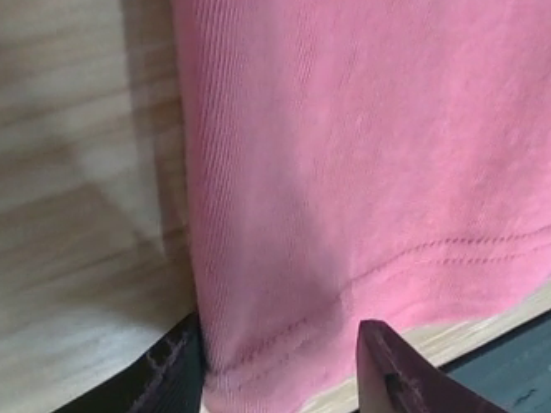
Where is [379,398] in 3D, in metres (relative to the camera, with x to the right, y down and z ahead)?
(0.017, 0.031, 0.104)

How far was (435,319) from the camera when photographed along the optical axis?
0.182 metres

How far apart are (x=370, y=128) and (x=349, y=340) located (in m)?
0.062

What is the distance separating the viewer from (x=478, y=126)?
0.491ft

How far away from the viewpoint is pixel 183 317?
0.480ft

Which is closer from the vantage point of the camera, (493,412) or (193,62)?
(493,412)

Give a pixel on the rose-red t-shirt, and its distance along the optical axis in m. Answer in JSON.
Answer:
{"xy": [462, 65], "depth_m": 0.138}

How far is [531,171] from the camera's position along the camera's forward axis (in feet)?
0.528

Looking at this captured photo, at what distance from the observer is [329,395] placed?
195mm

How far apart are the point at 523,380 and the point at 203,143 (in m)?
0.197

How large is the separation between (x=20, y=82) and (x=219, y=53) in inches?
1.22

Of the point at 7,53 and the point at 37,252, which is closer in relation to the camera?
the point at 7,53

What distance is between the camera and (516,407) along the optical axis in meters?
0.264

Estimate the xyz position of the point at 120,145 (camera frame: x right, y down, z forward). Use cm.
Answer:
(-2.7, -1.1, 11.5)

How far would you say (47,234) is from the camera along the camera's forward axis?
0.118 metres

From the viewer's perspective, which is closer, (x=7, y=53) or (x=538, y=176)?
(x=7, y=53)

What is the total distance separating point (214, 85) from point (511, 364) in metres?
0.185

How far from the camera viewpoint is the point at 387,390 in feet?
0.319
